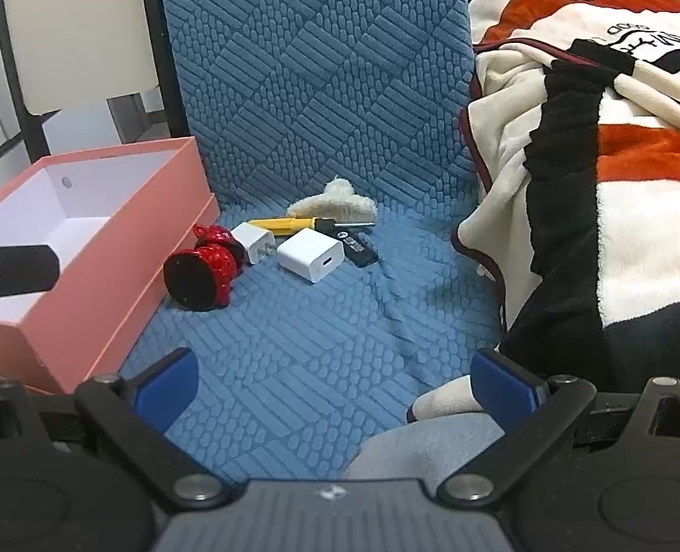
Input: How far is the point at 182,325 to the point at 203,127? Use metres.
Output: They're about 0.252 m apart.
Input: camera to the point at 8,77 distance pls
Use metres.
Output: About 0.565 m.
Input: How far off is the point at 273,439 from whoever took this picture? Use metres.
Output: That's 0.347 m.
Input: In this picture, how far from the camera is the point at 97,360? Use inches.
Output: Approximately 15.0 in.
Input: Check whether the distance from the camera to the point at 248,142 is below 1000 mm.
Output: Yep
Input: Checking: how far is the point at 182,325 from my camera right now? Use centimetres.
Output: The point at 182,325 sits about 45.4 cm away.
